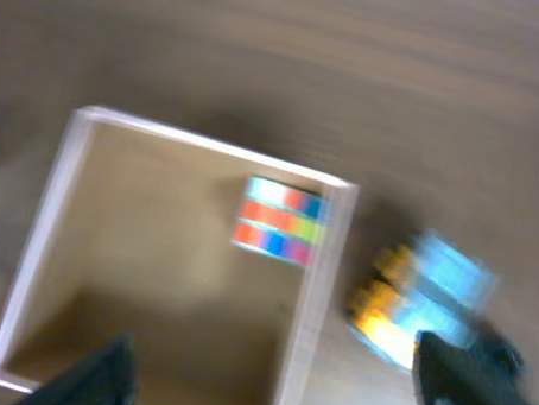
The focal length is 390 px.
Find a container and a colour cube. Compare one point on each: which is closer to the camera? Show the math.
Container: at (133, 267), depth ≈ 35.1 cm
Colour cube: at (279, 227), depth ≈ 30.4 cm
Compare the depths: 30.4 < 35.1
Closer to the camera: colour cube
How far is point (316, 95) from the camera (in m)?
0.38
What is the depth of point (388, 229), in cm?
36.8
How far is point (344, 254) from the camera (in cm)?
36.2
